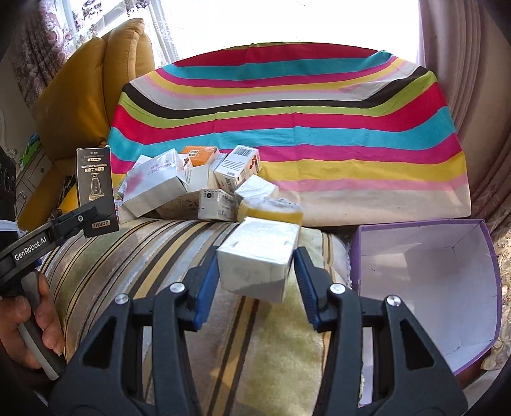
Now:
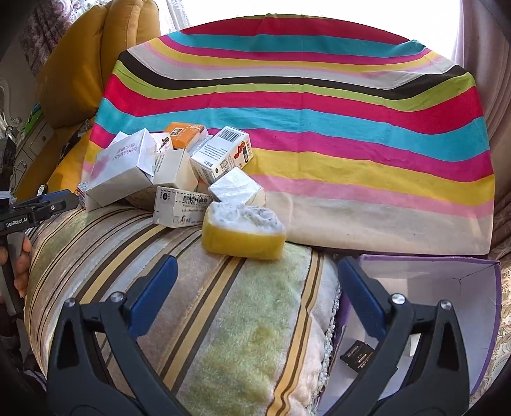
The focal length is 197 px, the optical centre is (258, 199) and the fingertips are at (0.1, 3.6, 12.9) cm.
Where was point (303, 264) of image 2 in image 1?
[318, 237]
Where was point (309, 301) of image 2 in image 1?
[329, 260]
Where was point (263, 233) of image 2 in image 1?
[287, 211]
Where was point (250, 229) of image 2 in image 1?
[278, 210]
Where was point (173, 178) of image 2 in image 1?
[205, 186]
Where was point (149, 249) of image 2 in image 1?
[198, 238]
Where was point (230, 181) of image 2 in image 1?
[251, 185]
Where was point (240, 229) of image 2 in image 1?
[272, 210]
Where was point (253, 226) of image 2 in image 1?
[279, 208]
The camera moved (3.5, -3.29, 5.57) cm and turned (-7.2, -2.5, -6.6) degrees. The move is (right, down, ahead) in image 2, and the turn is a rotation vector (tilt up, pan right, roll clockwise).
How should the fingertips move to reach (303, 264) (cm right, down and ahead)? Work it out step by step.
Same point in image 1: (318, 237)
Lens distortion: small
Without the rotation = (318, 237) rotated by (7.2, 2.5, 6.6) degrees = (323, 219)
Parallax in y = 219 - 264 = -45 px
Pixels from centre = 219 - 199 = 20 px
Depth = (focal length * move down - pixels from centre * move ahead) / parallax = (197 * (-3.29) - 20 * 5.57) / (-45) = (-648.13 - 111.4) / (-45) = -759.53 / (-45) = 16.9 cm
Right of the camera: about 4.1 cm
Down from the camera: about 5.9 cm
From the fingertips = (right, down, depth) - fingertips = (4.1, 5.9, 16.9) - (0.1, 3.6, 12.9) = (4.0, 2.3, 4.0) cm
Between the fingers? no
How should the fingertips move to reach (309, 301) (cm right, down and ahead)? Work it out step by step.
Same point in image 1: (329, 260)
Lens distortion: too large to triangulate
Depth by eye: about 13.5 cm
Right of the camera: about 4.0 cm
Down from the camera: about 8.0 cm
From the fingertips = (right, down, depth) - fingertips = (4.0, 8.0, 13.5) - (0.1, 3.6, 12.9) = (3.9, 4.4, 0.6) cm
Between the fingers? no
